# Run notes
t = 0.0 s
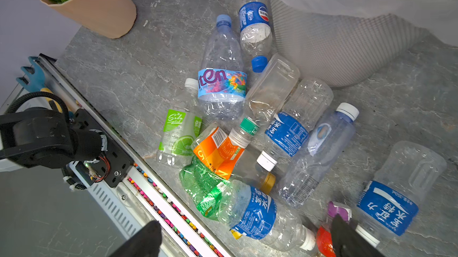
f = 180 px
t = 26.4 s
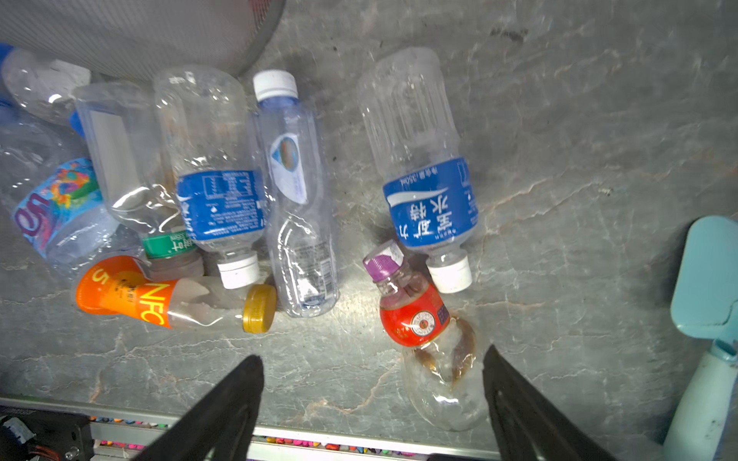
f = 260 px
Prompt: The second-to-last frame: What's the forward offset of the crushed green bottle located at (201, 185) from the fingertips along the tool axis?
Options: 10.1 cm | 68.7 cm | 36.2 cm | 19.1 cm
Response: 19.1 cm

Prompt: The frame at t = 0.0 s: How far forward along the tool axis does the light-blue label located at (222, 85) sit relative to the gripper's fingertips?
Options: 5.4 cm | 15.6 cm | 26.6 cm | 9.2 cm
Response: 26.6 cm

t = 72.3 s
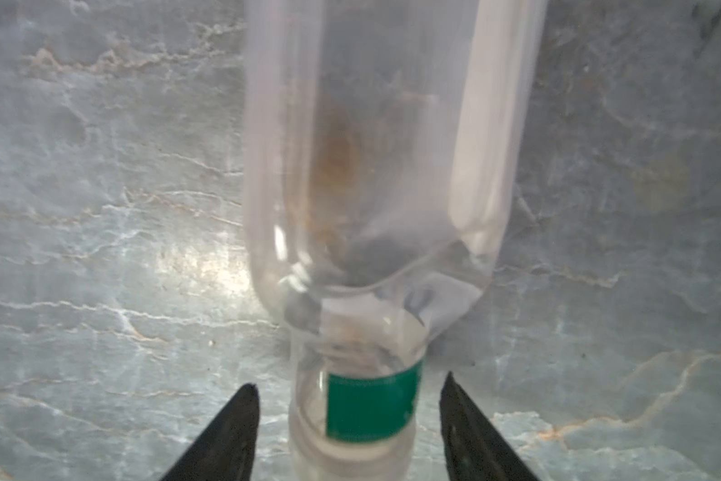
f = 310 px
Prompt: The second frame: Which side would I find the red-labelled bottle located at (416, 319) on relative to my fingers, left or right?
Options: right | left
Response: right

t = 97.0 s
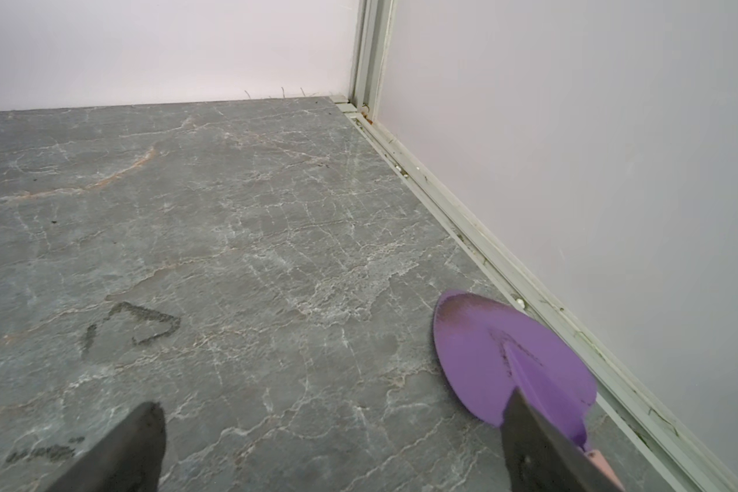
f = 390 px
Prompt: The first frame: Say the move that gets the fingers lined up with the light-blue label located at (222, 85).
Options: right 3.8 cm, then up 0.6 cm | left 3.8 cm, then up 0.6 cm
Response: left 3.8 cm, then up 0.6 cm

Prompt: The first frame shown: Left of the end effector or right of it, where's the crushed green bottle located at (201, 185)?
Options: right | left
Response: left

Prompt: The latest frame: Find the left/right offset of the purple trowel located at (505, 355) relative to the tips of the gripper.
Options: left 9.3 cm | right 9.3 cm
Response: right 9.3 cm

